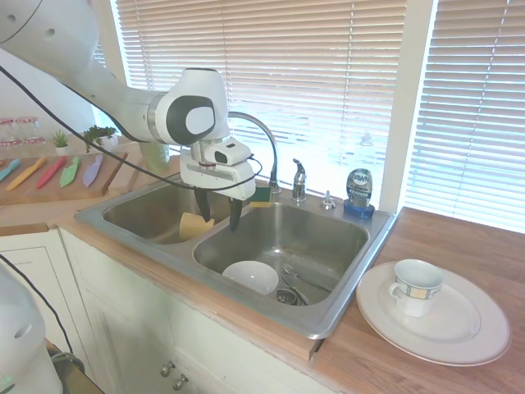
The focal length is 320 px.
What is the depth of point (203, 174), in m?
0.71
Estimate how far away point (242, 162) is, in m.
0.65
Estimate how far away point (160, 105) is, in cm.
54.3
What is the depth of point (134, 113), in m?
0.57
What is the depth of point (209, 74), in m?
0.59
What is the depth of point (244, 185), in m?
0.65
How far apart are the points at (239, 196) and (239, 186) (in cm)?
2.5
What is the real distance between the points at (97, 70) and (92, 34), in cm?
14.1
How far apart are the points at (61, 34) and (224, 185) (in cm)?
38.8
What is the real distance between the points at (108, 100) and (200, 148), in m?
0.18
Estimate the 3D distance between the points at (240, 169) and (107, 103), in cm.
26.0
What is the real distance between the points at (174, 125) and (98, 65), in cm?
14.7
